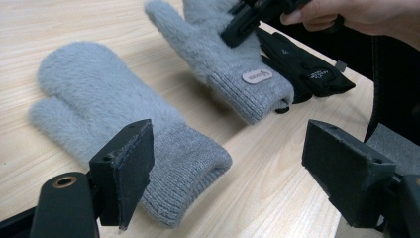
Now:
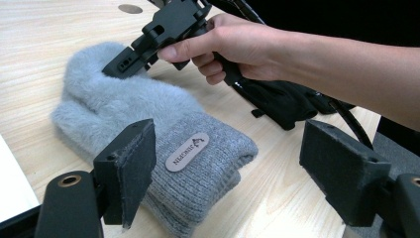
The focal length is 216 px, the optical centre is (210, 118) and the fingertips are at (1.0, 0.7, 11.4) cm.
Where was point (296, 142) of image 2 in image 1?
[291, 125]
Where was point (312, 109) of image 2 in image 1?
[306, 91]
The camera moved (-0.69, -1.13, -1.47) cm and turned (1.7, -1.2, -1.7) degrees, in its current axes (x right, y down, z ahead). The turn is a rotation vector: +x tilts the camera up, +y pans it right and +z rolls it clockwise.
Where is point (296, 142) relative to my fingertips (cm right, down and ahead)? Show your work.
Same point in image 1: (291, 125)
Lens distortion: small
Corrected for the turn = (291, 125) rotated by (-1.7, 1.2, 1.7) degrees = (296, 134)
Shift in y = 134 - 142 = -8 px, too small to triangulate
Estimated depth ≈ 28.9 cm
Right of the camera = (x - centre x) * depth / focal length = (296 - 210) * 28.9 / 216 = 11.5 cm
Down from the camera = (y - centre y) * depth / focal length = (142 - 118) * 28.9 / 216 = 3.2 cm
Offset = (right, down, depth) - fingertips = (11.5, 3.2, 28.9) - (1.0, 0.7, 11.4) = (10.5, 2.5, 17.5) cm
Between the fingers? no
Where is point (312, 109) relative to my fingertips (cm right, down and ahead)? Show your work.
Same point in image 1: (306, 91)
Lens distortion: small
Corrected for the turn = (306, 91) rotated by (-1.7, 1.2, 1.7) degrees = (312, 100)
Shift in y = 100 - 109 = -9 px, too small to triangulate
Estimated depth ≈ 32.6 cm
Right of the camera = (x - centre x) * depth / focal length = (312 - 210) * 32.6 / 216 = 15.4 cm
Down from the camera = (y - centre y) * depth / focal length = (109 - 118) * 32.6 / 216 = -1.4 cm
Offset = (right, down, depth) - fingertips = (15.4, -1.4, 32.6) - (1.0, 0.7, 11.4) = (14.4, -2.1, 21.2) cm
Between the fingers? no
